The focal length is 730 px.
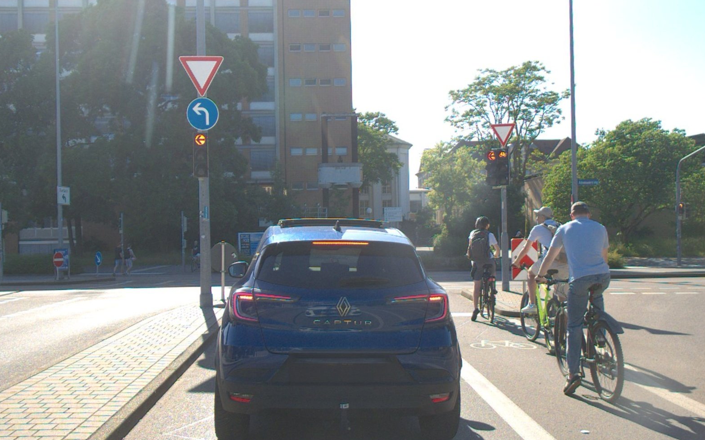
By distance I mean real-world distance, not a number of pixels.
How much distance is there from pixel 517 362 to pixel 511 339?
185 centimetres

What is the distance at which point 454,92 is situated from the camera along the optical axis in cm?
6868

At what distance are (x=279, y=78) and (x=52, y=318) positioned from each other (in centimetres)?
6805

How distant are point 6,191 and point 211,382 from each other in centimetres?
4409

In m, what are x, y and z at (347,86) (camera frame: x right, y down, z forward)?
(-0.52, -14.01, 79.98)

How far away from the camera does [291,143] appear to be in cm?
7947

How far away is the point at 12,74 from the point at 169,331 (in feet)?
150

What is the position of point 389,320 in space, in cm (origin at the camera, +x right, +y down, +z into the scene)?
(25, 65, 490)

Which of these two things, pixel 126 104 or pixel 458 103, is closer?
pixel 126 104

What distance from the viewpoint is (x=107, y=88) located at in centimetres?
4883

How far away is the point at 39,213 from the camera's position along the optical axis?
52810 mm

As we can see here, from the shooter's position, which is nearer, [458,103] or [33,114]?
[33,114]

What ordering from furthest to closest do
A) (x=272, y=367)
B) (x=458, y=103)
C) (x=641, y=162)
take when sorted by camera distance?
1. (x=458, y=103)
2. (x=641, y=162)
3. (x=272, y=367)

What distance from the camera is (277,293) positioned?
4.93 m

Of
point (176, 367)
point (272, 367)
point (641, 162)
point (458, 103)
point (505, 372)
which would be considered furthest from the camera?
point (458, 103)

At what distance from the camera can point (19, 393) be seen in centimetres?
625

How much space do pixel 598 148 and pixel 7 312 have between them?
37352 millimetres

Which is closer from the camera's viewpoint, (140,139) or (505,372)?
(505,372)

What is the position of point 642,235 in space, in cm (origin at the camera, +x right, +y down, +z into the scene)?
(2169, 109, 5494)

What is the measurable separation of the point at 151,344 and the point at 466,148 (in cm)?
6704

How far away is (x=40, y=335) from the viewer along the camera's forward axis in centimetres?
1105

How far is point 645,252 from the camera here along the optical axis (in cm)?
4541

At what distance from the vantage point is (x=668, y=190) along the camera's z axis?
4180 cm
